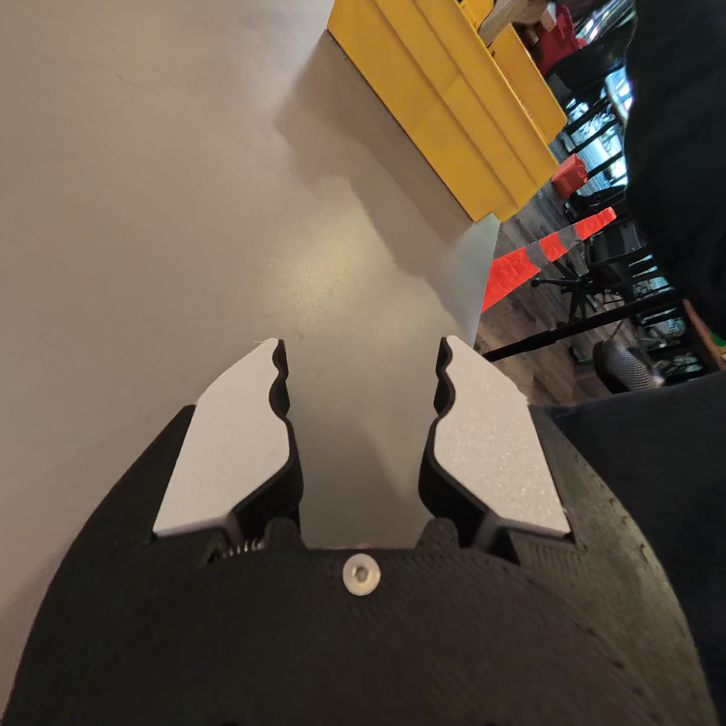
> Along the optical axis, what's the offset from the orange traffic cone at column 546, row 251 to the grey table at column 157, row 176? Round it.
About -106 centimeters
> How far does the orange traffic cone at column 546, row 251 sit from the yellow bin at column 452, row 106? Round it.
About 113 centimeters
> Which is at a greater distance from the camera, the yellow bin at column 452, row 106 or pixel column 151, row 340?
The yellow bin at column 452, row 106
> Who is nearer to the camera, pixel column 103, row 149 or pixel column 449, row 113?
Pixel column 103, row 149
